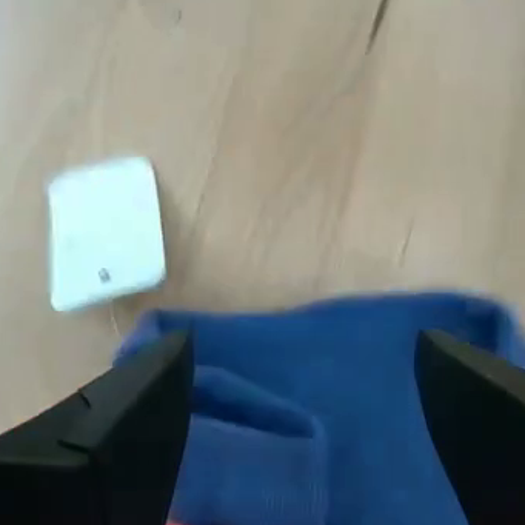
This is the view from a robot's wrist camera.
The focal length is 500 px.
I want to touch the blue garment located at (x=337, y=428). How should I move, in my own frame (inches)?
The blue garment located at (x=337, y=428) is 0.5 inches to the right, 1.7 inches down and 1.2 inches forward.
